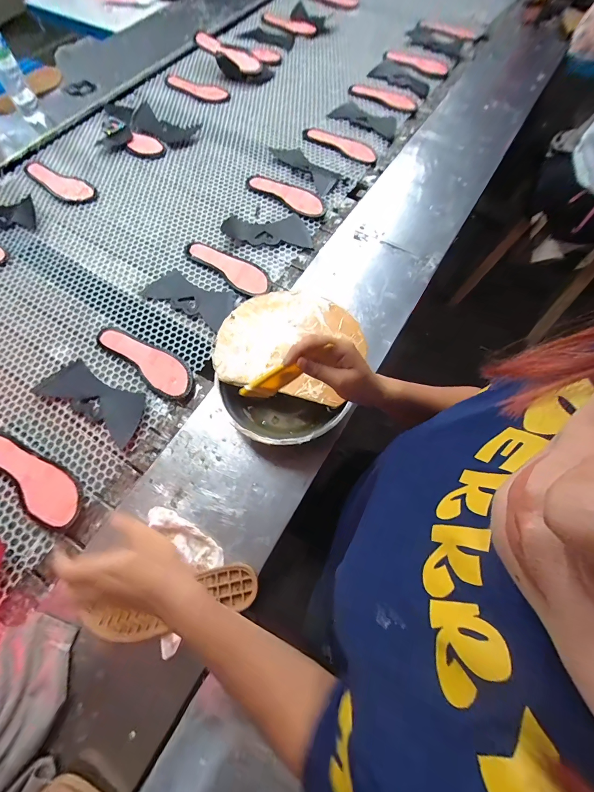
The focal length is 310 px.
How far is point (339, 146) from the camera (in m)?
0.86
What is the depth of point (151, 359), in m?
0.60
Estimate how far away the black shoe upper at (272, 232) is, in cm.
74.0
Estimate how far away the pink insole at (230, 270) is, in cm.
68.8
